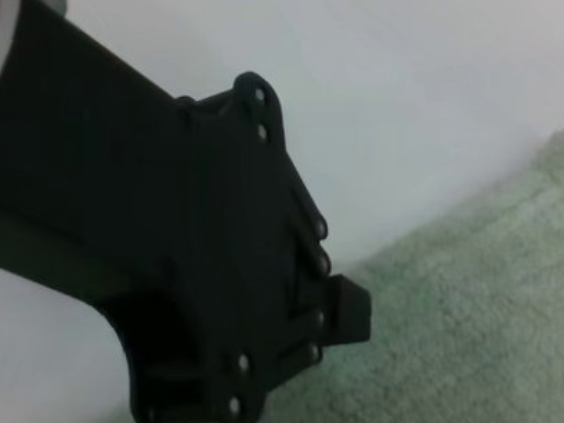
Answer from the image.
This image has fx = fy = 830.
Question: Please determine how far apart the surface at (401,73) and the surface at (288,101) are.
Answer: Best guess: 0.052 m.

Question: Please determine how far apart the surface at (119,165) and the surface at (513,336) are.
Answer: Best guess: 0.165 m.

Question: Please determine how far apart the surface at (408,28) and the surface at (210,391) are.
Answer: Best guess: 0.257 m.

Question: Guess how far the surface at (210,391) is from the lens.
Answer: Around 0.158 m.

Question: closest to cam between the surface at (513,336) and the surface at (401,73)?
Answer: The surface at (513,336) is nearer the lens.

